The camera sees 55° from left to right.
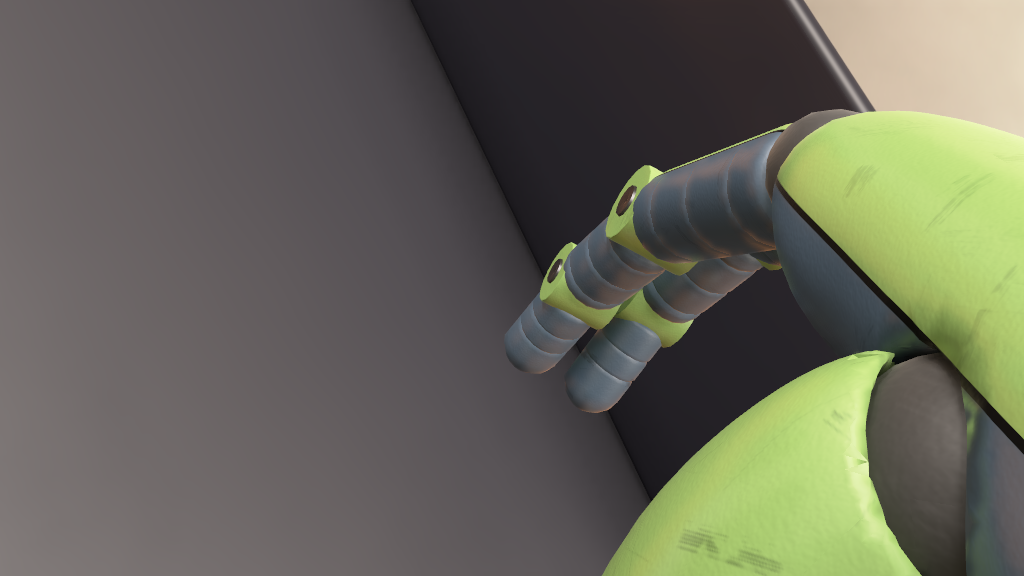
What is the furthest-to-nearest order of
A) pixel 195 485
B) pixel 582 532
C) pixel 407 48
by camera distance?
pixel 407 48
pixel 582 532
pixel 195 485

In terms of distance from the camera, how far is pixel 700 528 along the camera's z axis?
0.085 metres

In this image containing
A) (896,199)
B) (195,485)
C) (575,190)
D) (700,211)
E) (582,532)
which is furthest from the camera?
(575,190)

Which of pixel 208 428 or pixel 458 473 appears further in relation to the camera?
pixel 458 473

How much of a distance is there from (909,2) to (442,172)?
1127 millimetres

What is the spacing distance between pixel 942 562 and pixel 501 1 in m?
0.466

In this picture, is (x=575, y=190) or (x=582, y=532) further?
(x=575, y=190)

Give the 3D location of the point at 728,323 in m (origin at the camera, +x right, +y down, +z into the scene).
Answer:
(0.092, 0.015, 0.417)

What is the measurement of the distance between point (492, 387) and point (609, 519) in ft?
0.270

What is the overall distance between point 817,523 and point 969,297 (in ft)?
0.071

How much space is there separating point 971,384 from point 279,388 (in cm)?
36.1

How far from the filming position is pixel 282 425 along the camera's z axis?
400mm

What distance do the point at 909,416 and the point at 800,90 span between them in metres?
0.318

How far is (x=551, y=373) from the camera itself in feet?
1.588

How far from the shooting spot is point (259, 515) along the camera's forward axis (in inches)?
14.83

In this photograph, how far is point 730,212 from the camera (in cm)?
14.3

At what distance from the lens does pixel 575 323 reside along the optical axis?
211 mm

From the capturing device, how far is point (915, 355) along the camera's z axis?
0.285 feet

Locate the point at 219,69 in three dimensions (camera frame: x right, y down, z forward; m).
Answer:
(-0.144, -0.107, 0.479)

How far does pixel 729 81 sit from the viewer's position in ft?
1.308

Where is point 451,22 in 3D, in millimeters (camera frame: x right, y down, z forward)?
(-34, -148, 543)

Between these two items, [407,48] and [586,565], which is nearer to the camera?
[586,565]

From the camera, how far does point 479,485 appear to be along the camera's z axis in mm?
431
